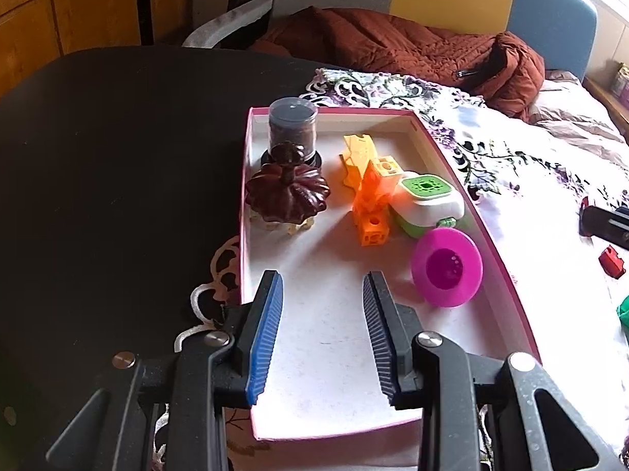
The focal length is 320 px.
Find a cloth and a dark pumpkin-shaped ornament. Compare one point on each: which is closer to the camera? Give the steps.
Cloth: pixel (496, 68), depth ≈ 64.3 cm
Dark pumpkin-shaped ornament: pixel (288, 192), depth ≈ 23.2 cm
Depths: 23.2 < 64.3
Closer: dark pumpkin-shaped ornament
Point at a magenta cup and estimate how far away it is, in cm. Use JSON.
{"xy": [447, 264], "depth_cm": 21.0}
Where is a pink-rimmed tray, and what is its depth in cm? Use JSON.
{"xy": [322, 391], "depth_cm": 16.8}
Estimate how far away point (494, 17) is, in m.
0.771
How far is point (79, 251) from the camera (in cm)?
21.2
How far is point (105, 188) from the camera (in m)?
0.263
